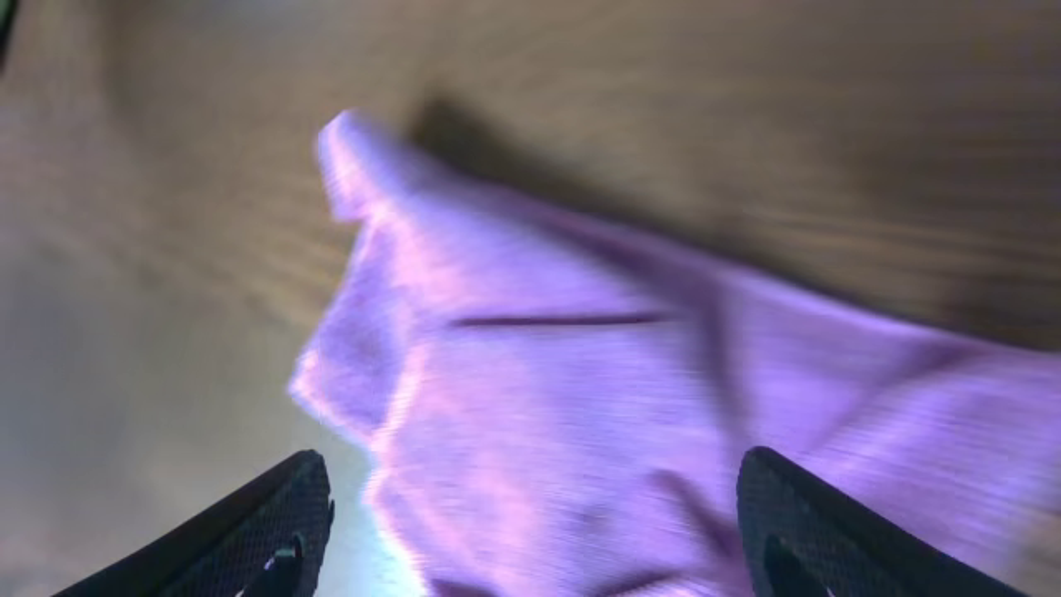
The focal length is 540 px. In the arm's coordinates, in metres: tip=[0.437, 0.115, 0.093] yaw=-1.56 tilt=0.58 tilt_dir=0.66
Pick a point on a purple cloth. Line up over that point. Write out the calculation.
Purple cloth: pixel (557, 364)
Spot straight below the gripper: (632, 401)
Offset right in the image ≈ -0.028 m
Offset up in the image ≈ 0.012 m
Image right, in the arm's axes = (cos(yaw), sin(yaw)) = (cos(-1.56), sin(-1.56)) = (0.011, -1.000)
Image up, in the arm's axes = (-sin(yaw), cos(yaw)) = (1.000, 0.011)
Move = offset right × image right + offset up × image up = -0.028 × (0.011, -1.000) + 0.012 × (1.000, 0.011) = (0.012, 0.028) m
Goal = tip + move = (0.437, 0.115) + (0.012, 0.028) = (0.449, 0.143) m
Distance to move = √(0.012² + 0.028²) = 0.030 m
Lined up before moving (within 0.02 m)? 0.030 ≥ 0.02, so no
